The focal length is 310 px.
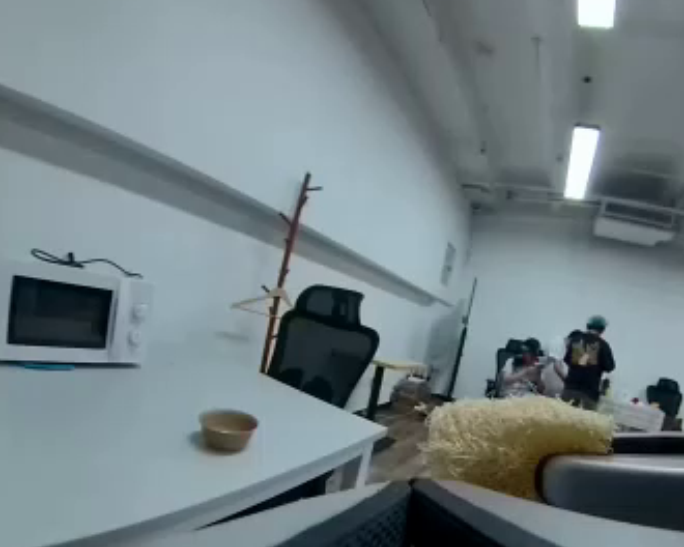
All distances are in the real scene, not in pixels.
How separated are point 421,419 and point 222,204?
112.11 inches

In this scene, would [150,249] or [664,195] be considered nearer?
[150,249]

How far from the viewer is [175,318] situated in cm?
145.9

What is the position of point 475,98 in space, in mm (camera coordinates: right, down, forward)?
(1191, -1720, 2688)

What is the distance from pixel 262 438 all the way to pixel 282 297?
109.2 cm

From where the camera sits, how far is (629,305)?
3.210 m

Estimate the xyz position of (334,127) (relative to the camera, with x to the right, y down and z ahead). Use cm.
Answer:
(-6.7, -94.7, 201.2)

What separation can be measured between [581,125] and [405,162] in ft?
4.994

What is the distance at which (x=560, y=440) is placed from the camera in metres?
0.095

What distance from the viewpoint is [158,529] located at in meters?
0.305

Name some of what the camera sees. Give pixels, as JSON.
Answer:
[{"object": "bowl", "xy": [229, 427]}]

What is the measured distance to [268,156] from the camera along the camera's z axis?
164.0 cm

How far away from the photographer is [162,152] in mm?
1210

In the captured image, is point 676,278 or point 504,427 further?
point 676,278

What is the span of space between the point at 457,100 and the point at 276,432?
3.142m

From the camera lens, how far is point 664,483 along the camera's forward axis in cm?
5.6

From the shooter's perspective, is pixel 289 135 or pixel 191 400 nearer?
pixel 191 400

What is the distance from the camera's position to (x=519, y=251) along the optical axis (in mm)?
4243
